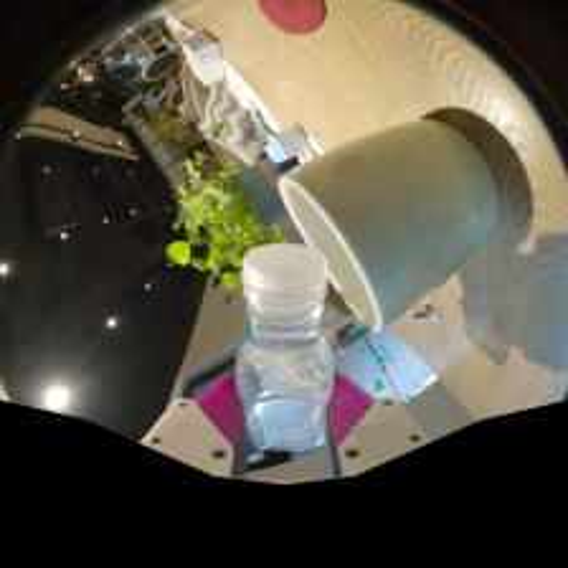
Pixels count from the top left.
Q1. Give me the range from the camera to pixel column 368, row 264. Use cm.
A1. Its depth is about 6.4 centimeters.

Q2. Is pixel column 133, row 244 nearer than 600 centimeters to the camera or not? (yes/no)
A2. Yes.

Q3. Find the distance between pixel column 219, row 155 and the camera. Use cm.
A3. 126.0 centimeters from the camera.

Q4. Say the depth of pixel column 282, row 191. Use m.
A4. Close to 0.109 meters.

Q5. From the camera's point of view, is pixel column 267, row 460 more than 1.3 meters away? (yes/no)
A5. No.

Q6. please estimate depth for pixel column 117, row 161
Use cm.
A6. Roughly 353.8 centimeters.

